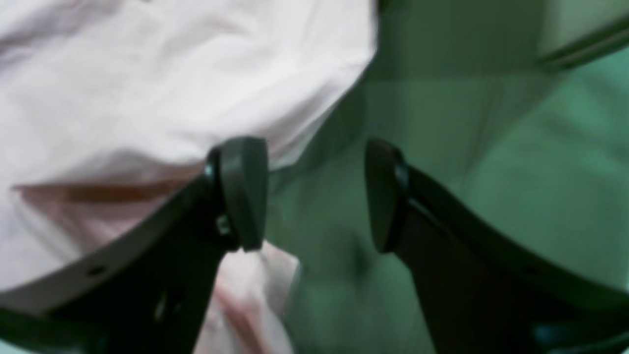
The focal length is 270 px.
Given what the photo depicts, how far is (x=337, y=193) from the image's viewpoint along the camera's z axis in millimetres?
195

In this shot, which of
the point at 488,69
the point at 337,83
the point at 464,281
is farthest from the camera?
the point at 488,69

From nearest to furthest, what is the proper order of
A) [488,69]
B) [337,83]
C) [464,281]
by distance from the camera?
[464,281], [337,83], [488,69]

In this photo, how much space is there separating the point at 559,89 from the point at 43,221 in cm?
39.5

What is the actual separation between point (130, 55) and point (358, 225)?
197 millimetres

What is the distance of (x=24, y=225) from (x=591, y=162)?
417 millimetres

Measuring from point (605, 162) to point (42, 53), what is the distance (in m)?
0.43

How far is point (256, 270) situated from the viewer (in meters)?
0.19

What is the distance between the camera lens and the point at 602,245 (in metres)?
0.21

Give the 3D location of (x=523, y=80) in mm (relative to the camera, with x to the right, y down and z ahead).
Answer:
(170, -79, 219)

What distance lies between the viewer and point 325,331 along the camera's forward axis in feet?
0.62

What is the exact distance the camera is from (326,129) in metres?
0.20

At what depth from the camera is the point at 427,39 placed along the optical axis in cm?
21.1

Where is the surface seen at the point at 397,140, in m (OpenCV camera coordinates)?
(0.062, -0.028, 0.203)

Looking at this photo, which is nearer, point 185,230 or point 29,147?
point 185,230

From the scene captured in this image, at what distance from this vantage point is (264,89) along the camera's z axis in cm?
18.5

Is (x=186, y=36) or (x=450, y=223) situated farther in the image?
(x=186, y=36)

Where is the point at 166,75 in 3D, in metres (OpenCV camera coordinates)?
(-0.103, -0.070, 0.185)

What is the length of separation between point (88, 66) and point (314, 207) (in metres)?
0.18

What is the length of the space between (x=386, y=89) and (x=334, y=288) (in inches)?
6.00

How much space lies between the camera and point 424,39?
21.1 centimetres

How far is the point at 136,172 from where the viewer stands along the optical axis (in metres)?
0.18

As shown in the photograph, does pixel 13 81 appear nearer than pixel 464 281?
No
